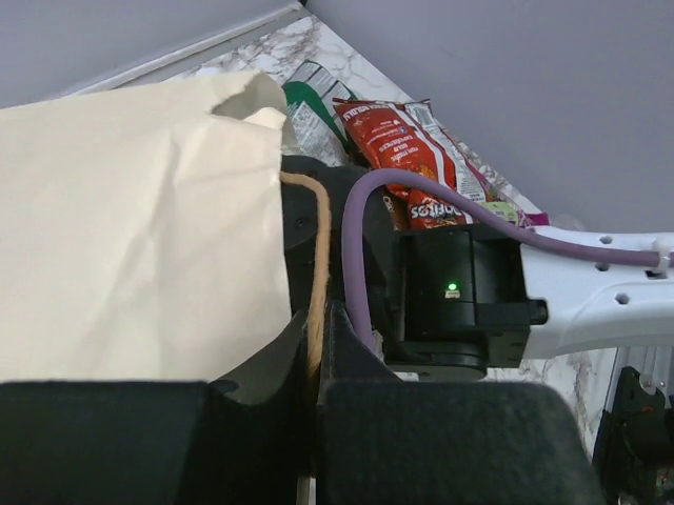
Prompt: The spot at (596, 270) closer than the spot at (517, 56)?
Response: yes

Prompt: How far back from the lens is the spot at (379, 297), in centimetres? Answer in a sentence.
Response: The depth is 20 centimeters.

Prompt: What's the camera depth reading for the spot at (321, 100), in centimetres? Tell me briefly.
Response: Roughly 53 centimeters.

